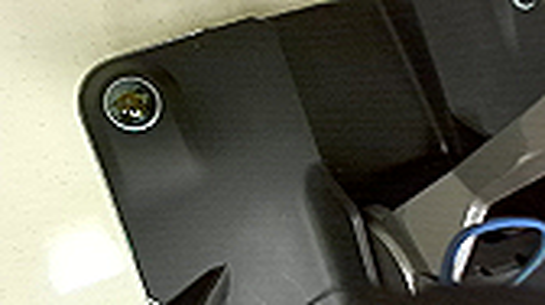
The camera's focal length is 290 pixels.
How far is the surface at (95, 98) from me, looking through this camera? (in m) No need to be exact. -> 0.29 m
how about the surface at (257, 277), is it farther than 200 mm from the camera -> yes
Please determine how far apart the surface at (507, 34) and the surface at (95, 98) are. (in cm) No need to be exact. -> 53 cm
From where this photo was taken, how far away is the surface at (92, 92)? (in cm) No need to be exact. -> 29 cm
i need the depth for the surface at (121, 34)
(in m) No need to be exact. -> 0.55 m
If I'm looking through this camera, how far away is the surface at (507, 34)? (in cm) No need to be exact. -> 41 cm
